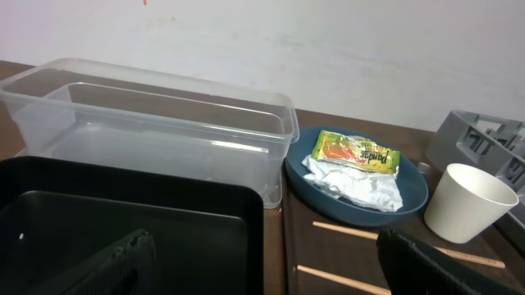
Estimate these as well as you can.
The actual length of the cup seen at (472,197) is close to 0.100 meters.
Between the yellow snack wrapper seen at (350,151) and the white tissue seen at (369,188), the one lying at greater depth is the yellow snack wrapper.
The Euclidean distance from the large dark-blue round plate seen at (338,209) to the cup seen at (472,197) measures 0.153 meters.
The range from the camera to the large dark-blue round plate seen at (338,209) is 0.313 meters.
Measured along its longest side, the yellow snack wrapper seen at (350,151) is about 0.132 meters.
